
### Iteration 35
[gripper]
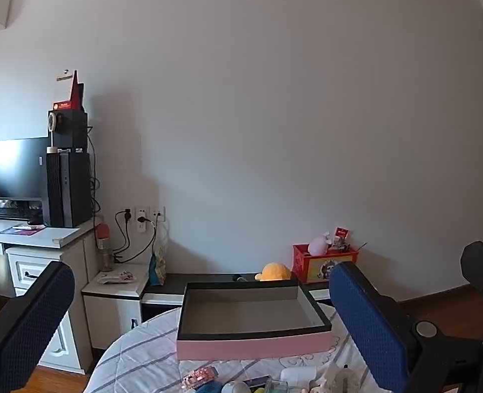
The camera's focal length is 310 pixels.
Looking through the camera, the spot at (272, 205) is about 175.4 centimeters away.
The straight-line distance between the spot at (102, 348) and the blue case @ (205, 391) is 130.5 centimeters.
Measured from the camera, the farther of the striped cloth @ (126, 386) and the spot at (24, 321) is the striped cloth @ (126, 386).

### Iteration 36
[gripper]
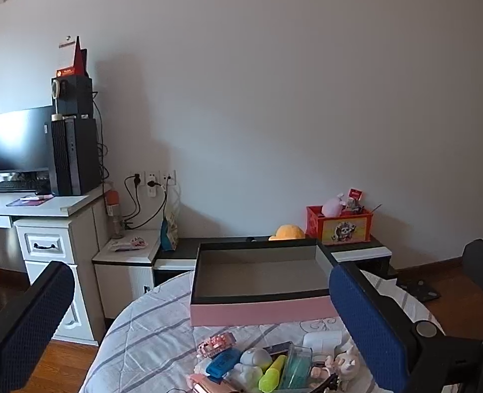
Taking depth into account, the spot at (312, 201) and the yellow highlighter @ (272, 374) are 148.9 centimeters apart.
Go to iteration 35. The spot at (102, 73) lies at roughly 158.1 centimeters from the camera.

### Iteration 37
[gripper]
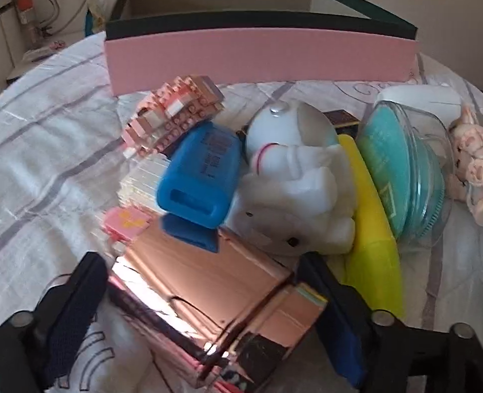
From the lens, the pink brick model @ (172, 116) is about 12.9 centimeters away.
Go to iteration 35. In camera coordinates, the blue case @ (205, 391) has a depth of 36.6 centimeters.
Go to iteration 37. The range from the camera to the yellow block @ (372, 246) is 11.1 centimeters.

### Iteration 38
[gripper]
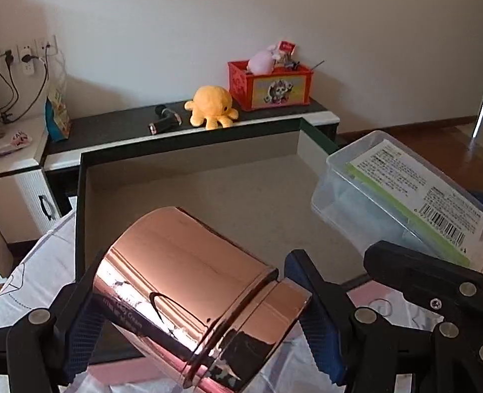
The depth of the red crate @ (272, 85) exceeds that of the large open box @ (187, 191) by 87.1 centimeters.

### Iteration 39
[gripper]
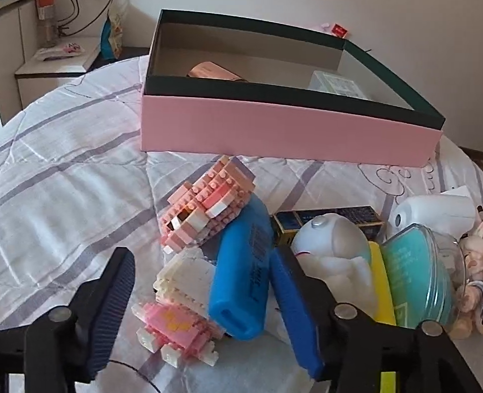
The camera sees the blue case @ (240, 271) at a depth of 11.5 centimeters.
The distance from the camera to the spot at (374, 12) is 129.8 centimeters.
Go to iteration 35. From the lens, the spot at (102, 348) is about 135.6 centimeters away.
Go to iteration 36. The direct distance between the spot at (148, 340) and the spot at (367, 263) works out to 128.9 centimeters.
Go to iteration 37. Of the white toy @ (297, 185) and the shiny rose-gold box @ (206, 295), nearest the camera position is the shiny rose-gold box.
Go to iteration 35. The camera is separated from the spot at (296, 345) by 51.4 centimeters.
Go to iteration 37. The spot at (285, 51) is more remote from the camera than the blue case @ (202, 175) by 13.2 centimeters.
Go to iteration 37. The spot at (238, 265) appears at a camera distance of 8.5 centimeters.
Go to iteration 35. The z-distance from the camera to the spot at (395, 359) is 7.1 centimeters.
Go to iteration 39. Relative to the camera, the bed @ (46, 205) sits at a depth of 15.4 centimeters.
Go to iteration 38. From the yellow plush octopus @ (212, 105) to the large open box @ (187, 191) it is 80.3 centimeters.
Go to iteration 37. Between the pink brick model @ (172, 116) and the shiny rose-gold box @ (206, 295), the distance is 8.3 centimeters.
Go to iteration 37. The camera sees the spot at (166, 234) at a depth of 8.8 centimeters.
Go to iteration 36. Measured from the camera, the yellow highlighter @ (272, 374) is 32.6 centimeters away.
